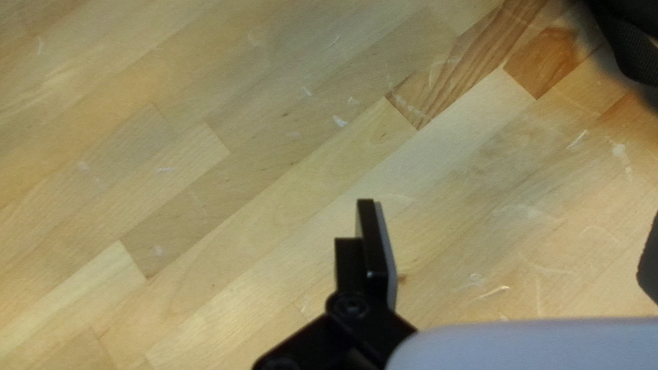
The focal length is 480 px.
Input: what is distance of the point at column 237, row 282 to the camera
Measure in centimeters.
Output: 24.0
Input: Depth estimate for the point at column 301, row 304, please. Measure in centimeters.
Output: 23.6
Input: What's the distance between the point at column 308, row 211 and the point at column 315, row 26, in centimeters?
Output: 11.2
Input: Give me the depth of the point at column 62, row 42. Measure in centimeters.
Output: 28.5
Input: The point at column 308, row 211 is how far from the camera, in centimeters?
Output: 24.9
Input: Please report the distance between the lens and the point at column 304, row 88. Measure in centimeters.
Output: 27.0
